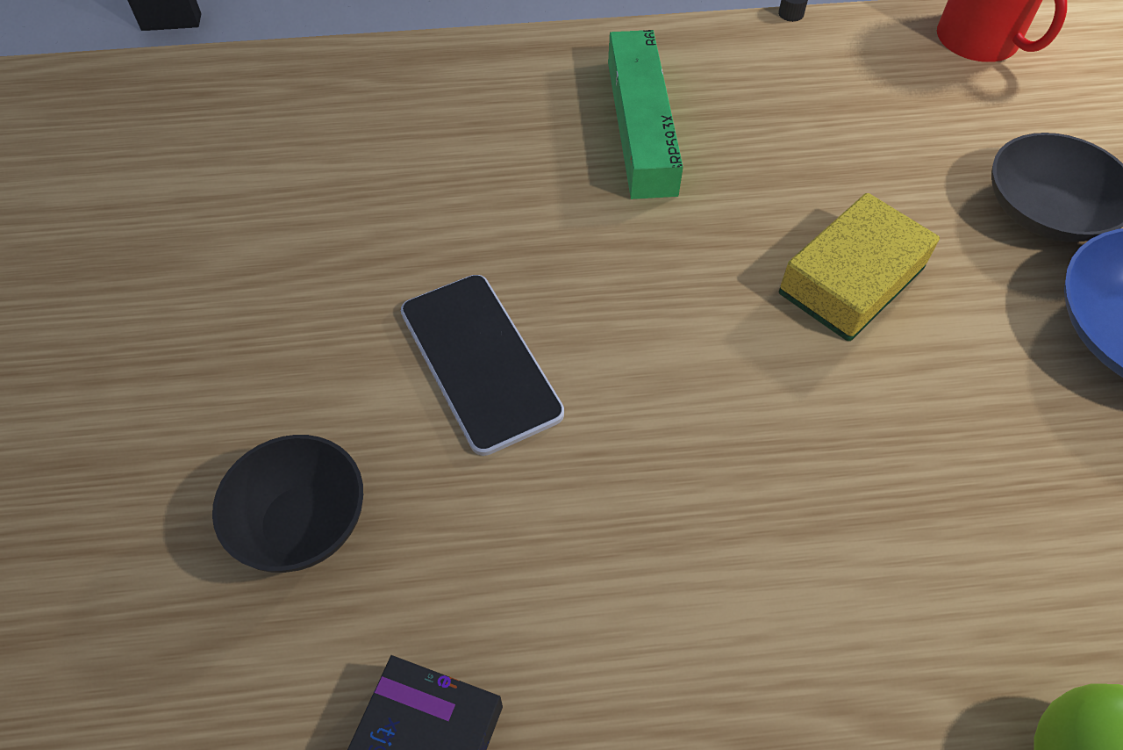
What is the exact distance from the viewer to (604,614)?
1.925 feet

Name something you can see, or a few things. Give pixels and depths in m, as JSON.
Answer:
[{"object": "box", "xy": [644, 116], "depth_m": 0.796}]

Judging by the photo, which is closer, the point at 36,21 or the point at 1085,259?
the point at 1085,259

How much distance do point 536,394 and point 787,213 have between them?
0.289m

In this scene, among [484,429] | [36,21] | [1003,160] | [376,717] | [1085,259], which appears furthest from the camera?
[36,21]

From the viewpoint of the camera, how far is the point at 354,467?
1.983ft

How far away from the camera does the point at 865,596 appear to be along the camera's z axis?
593mm

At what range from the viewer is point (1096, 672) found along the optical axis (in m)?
0.566

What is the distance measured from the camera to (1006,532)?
61.8 cm

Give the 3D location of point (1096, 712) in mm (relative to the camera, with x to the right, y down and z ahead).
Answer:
(292, 184, 488)

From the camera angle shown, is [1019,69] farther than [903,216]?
Yes

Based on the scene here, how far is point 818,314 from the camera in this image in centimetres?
71.4

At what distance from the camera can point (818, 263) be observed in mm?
700

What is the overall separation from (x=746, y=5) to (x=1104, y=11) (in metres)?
1.118

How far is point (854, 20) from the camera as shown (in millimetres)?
931

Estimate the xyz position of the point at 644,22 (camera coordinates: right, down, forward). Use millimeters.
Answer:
(86, -367, 929)

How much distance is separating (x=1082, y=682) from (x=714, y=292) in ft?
1.223

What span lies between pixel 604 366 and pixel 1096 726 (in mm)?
386
